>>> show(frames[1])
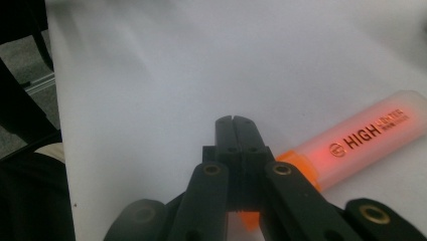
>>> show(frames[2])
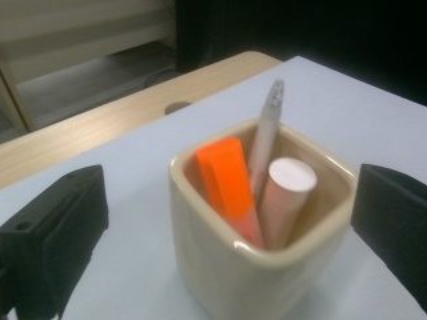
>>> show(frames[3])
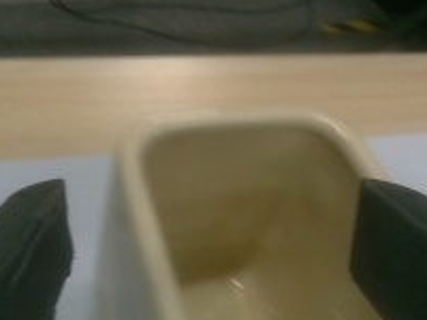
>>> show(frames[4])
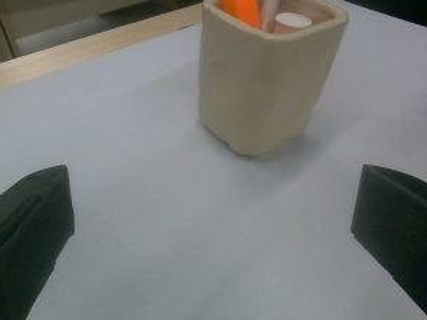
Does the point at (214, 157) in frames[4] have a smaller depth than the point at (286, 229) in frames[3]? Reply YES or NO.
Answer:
NO.
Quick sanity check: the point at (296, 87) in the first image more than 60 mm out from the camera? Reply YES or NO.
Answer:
YES.
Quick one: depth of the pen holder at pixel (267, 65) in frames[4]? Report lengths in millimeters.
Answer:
198 mm.
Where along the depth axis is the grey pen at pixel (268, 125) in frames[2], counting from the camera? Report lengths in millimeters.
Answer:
172 mm.
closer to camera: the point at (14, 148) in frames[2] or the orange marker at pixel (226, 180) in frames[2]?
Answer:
The orange marker at pixel (226, 180) in frames[2].
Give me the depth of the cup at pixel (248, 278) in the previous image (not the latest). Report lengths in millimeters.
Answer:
224 mm.
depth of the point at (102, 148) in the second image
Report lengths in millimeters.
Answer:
314 mm.
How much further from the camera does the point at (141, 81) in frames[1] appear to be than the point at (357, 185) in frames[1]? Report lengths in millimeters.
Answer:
51 mm.
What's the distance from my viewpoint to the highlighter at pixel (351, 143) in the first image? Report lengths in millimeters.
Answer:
108 mm.
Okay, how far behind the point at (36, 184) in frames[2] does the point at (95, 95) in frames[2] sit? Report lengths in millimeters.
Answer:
1370 mm.
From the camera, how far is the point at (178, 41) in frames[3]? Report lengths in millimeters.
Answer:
1430 mm.
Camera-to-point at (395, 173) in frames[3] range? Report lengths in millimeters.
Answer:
309 mm.
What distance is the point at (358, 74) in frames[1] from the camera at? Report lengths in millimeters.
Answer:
146 mm.
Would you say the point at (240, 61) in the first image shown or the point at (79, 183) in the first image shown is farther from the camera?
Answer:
The point at (240, 61) in the first image shown.
